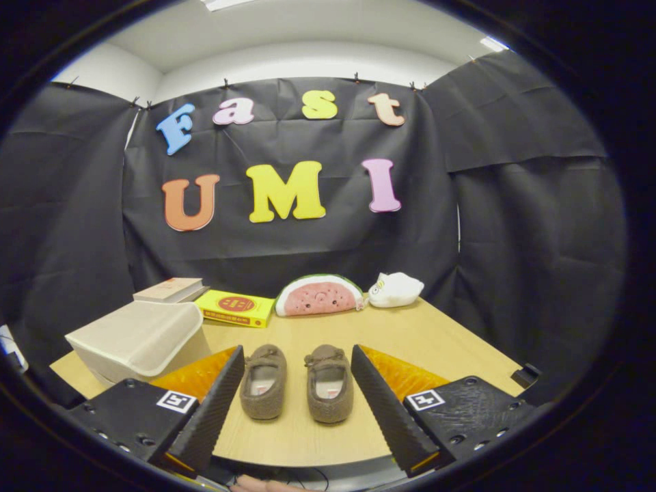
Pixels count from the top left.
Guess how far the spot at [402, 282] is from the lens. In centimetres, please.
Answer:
Around 71.1 centimetres.
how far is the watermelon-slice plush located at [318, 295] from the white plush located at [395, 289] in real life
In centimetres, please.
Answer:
approx 25.7 centimetres
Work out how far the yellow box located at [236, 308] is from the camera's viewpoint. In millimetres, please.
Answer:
I'd say 647 millimetres.
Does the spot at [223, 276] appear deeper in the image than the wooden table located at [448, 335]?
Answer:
yes
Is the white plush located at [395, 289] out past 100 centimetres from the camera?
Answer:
no
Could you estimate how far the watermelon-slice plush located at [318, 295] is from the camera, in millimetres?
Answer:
Looks like 704 millimetres.
